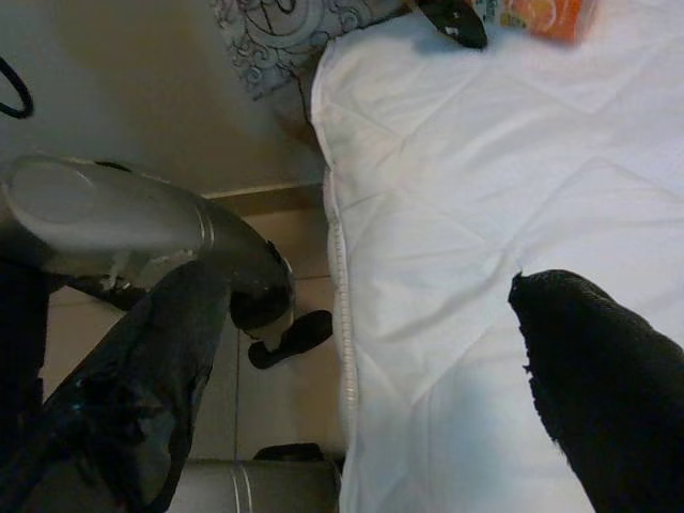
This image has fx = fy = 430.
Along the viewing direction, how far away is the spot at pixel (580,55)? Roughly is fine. 30cm
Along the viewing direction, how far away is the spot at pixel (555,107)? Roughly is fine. 29cm
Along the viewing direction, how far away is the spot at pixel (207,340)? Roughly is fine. 9cm
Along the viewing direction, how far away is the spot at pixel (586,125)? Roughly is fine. 28cm
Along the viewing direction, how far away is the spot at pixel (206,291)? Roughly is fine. 9cm
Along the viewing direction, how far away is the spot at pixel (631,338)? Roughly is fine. 7cm
